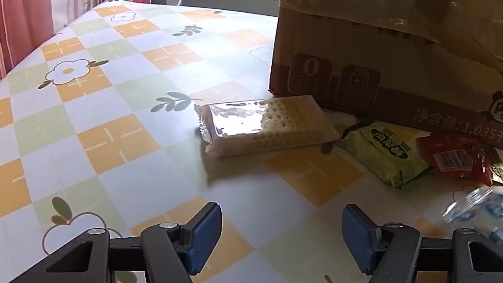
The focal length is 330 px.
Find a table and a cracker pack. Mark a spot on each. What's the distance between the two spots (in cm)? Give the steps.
Table: pixel (67, 121), depth: about 24.8 cm
Cracker pack: pixel (265, 125), depth: about 25.1 cm
Offset across the image: about 17.6 cm
Depth offset = 25.1 - 24.8 = 0.3 cm
Total distance = sqrt(offset across the image^2 + depth offset^2) = sqrt(17.6^2 + 0.3^2) = 17.6 cm
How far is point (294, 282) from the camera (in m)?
0.174
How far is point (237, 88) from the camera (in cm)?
32.1
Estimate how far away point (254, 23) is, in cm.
47.3
